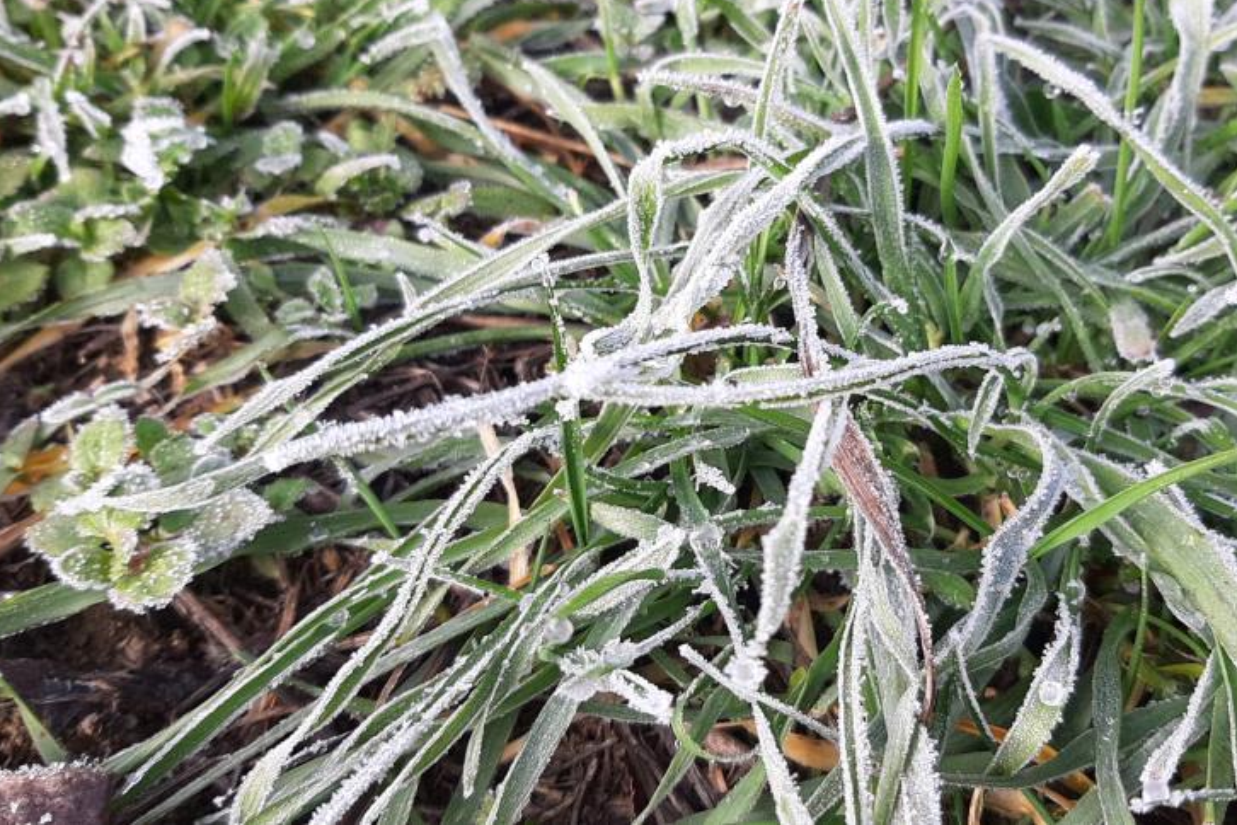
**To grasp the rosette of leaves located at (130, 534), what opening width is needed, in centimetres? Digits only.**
3.8

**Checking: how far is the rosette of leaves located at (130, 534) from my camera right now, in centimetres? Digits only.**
25.3

